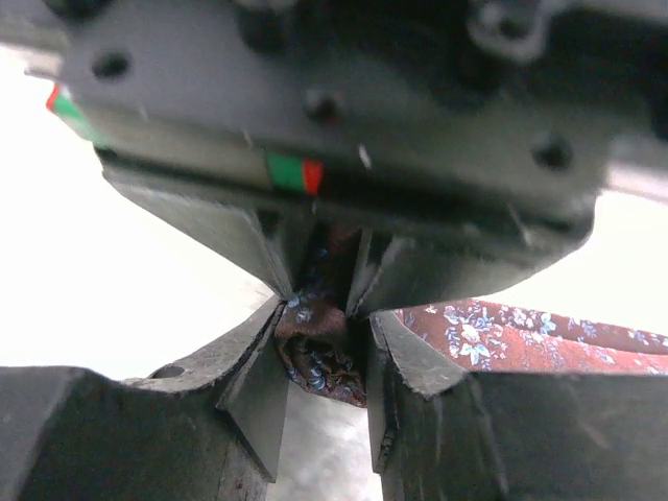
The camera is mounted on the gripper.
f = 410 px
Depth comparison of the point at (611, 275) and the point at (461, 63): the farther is the point at (611, 275).
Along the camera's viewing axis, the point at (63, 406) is 3 centimetres out.
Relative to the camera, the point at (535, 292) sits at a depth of 21 centimetres.
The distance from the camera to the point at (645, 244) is 27 centimetres.
